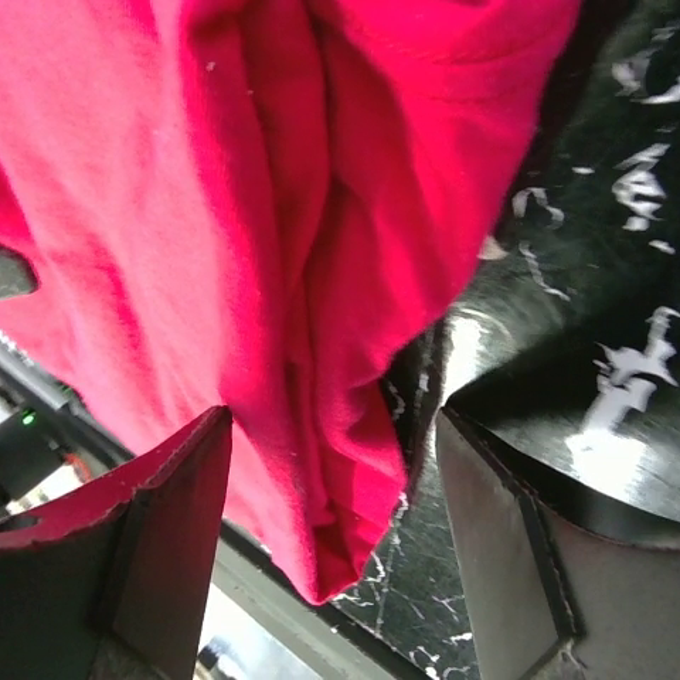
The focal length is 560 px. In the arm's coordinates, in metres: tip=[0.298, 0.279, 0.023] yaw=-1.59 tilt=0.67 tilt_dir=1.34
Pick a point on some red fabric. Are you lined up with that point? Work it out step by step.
Red fabric: at (247, 191)
Spot straight below the gripper: (333, 418)
Error right in the picture ~ -0.009 m
Error up in the picture ~ 0.068 m
Picture right, in the arm's axes = (cos(yaw), sin(yaw)) = (cos(-1.59), sin(-1.59)) = (-0.019, -1.000)
Picture up, in the arm's axes = (-sin(yaw), cos(yaw)) = (1.000, -0.019)
Move = error right * picture right + error up * picture up = -0.009 * (-0.019, -1.000) + 0.068 * (1.000, -0.019) = (0.068, 0.008) m
Target = tip + move = (0.298, 0.279) + (0.068, 0.008) = (0.366, 0.287) m
Length of the move = sqrt(0.068**2 + 0.008**2) = 0.068 m
Lined up (within 0.02 m)? 0.068 >= 0.02, so no
